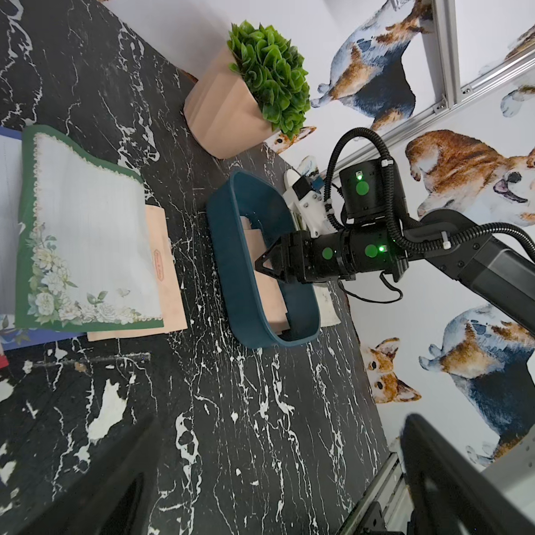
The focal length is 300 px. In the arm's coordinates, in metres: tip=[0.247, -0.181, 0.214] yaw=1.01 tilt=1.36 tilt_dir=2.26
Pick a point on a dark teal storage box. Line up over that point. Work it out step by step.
Dark teal storage box: at (248, 197)
Spot straight below the gripper: (11, 482)
Error right in the picture: about 0.132 m
Error up in the picture: about 0.372 m
Picture right, in the arm's axes = (cos(yaw), sin(yaw)) = (cos(1.01), sin(1.01)) = (0.532, 0.847)
Picture up, in the arm's axes = (-sin(yaw), cos(yaw)) = (-0.847, 0.532)
Move = error right * picture right + error up * picture up = 0.132 * (0.532, 0.847) + 0.372 * (-0.847, 0.532) = (-0.245, 0.310) m
Target = tip + move = (0.247, -0.181) + (-0.245, 0.310) = (0.002, 0.129) m
Length of the move = sqrt((-0.245)^2 + 0.310^2) = 0.395 m
Lined up before moving (within 0.02 m)? 0.395 >= 0.02, so no
